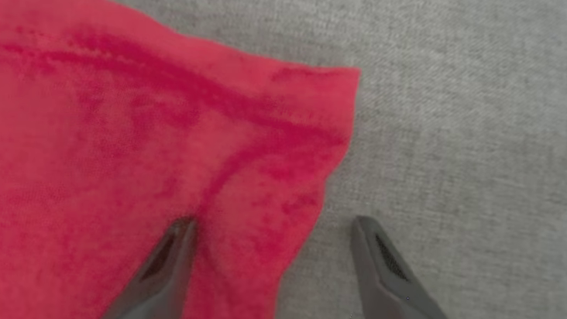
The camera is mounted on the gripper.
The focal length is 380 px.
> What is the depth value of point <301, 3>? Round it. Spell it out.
five inches
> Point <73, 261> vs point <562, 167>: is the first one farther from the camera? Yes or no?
no
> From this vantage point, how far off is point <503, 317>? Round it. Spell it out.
five inches
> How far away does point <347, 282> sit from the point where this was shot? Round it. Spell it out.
five inches
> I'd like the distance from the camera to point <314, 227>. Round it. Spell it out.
five inches
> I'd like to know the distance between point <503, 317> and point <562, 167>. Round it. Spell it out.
two inches
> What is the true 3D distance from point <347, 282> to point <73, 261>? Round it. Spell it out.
three inches
